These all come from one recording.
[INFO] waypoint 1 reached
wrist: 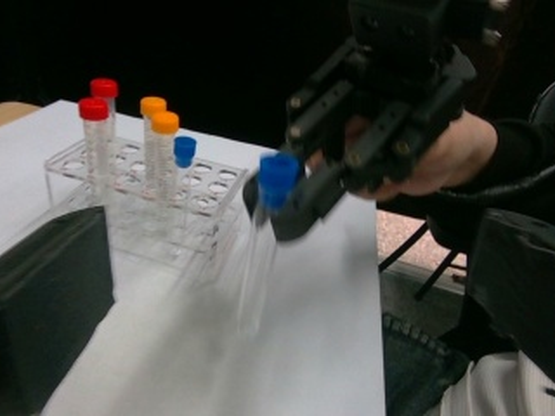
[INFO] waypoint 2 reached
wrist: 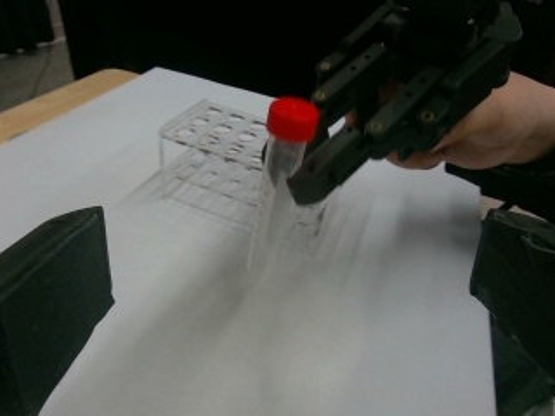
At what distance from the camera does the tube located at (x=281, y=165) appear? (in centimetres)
17 centimetres
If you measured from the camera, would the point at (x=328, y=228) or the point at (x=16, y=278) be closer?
The point at (x=16, y=278)
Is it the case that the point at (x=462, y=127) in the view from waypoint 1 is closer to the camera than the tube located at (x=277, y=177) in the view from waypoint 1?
No
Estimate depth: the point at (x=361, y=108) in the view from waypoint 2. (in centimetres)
22 centimetres
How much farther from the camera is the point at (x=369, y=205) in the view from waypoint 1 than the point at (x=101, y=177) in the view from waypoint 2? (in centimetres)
11 centimetres
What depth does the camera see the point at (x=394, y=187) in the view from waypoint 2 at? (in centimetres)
42 centimetres
